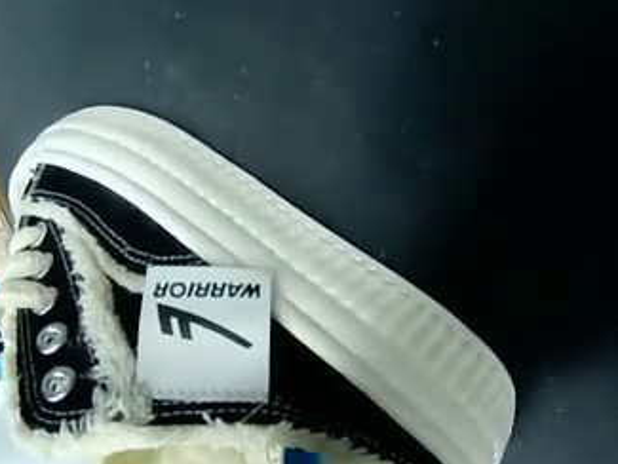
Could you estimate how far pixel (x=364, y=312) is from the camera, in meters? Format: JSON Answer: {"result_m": 0.105}
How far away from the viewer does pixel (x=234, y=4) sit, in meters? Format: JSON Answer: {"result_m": 0.098}
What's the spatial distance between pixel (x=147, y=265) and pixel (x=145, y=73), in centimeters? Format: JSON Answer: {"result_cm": 7.8}
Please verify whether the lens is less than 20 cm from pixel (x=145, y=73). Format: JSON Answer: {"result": true}
